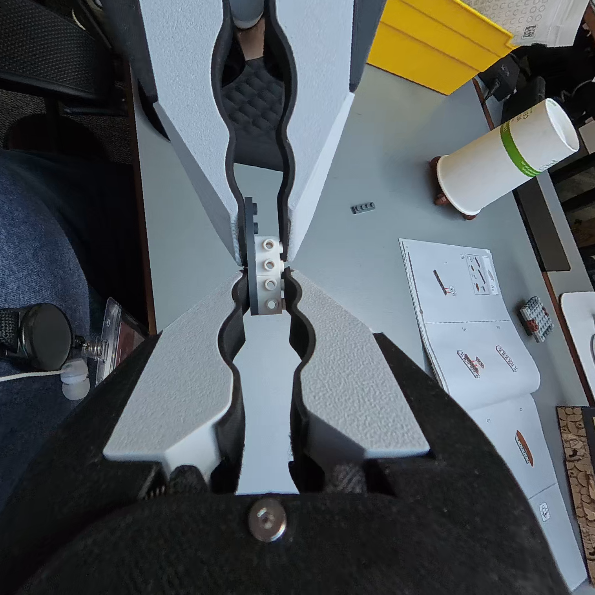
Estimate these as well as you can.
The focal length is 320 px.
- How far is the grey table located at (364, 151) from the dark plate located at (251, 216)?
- approximately 0.304 m
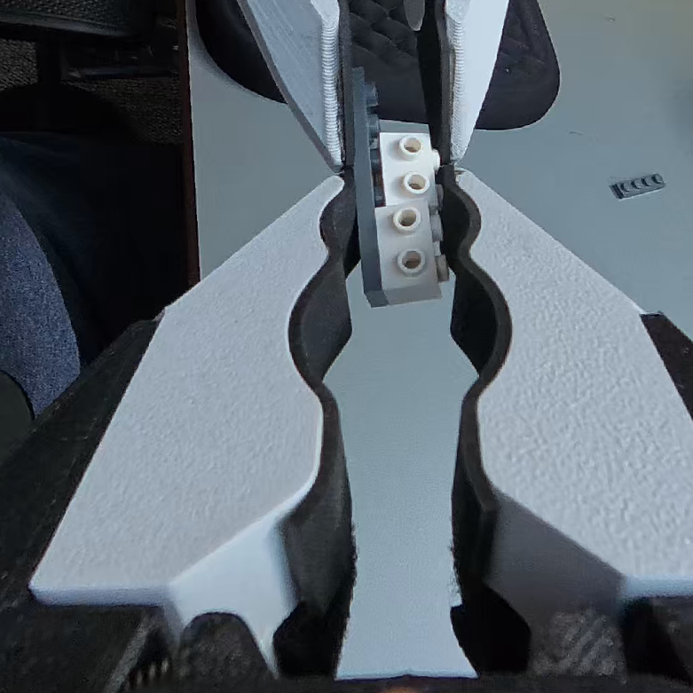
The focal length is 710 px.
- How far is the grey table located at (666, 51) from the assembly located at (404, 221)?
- approximately 0.379 m
